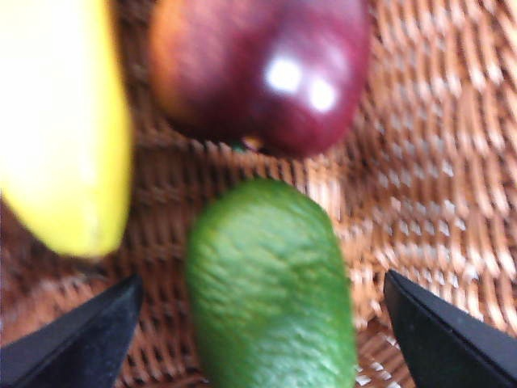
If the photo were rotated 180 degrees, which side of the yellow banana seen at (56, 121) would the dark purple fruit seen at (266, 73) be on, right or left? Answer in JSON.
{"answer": "left"}
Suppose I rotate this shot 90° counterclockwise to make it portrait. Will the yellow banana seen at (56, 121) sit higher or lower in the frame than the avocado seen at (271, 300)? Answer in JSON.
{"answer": "lower"}
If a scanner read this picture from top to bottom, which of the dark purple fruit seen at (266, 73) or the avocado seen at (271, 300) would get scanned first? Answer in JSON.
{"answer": "the dark purple fruit"}
